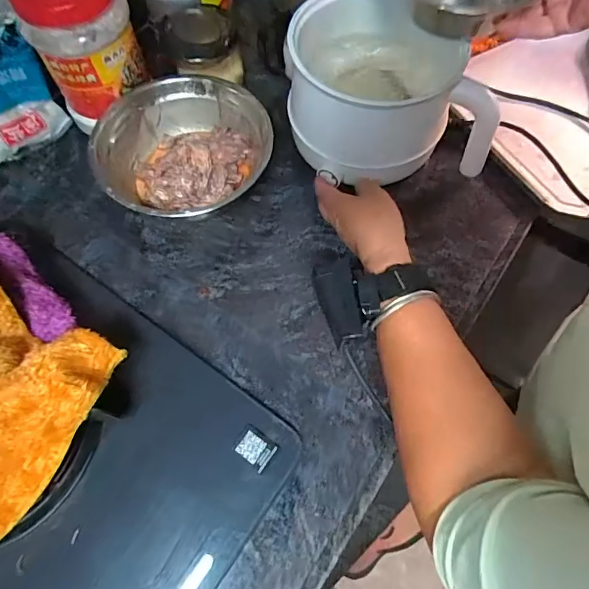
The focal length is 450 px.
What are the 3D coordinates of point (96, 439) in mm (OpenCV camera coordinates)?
(-175, 128, 394)

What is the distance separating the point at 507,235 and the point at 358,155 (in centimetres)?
18.2

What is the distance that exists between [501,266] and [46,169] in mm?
509

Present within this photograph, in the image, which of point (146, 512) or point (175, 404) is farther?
point (175, 404)

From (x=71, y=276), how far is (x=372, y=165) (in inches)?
12.97

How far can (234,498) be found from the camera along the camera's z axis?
1.224 ft

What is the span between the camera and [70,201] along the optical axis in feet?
1.617

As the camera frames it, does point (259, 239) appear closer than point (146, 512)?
No

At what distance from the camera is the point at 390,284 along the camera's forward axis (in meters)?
0.348

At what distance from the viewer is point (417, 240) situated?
0.486 metres

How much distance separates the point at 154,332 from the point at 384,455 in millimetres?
242

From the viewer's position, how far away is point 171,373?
418mm

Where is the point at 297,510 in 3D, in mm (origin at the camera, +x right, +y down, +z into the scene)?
(3, 181, 373)

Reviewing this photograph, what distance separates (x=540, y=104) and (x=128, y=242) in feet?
1.646

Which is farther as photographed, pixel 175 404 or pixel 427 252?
pixel 427 252

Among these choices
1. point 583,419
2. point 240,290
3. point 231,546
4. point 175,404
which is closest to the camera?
point 583,419

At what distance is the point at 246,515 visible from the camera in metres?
0.368

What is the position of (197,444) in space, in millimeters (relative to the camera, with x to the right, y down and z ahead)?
(-85, 132, 393)

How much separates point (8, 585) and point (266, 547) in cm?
19.6

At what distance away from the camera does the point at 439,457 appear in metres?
0.270

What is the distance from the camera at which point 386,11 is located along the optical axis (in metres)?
0.464

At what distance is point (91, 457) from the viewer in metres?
0.389

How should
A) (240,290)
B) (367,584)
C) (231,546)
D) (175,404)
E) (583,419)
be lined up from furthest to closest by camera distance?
(367,584) > (240,290) > (175,404) > (231,546) > (583,419)
